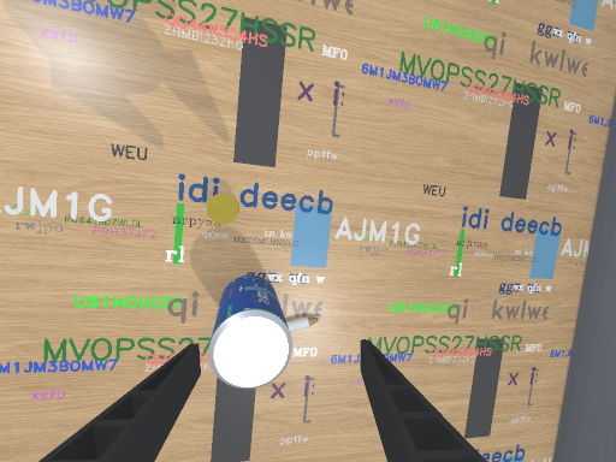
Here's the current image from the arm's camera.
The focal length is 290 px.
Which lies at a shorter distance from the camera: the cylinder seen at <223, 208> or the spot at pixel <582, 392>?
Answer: The cylinder seen at <223, 208>.
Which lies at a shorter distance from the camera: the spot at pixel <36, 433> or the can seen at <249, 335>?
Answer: The can seen at <249, 335>.
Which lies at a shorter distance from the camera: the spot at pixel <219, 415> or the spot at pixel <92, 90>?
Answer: The spot at pixel <92, 90>.
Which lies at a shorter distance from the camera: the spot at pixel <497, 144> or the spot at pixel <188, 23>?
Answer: The spot at pixel <188, 23>.
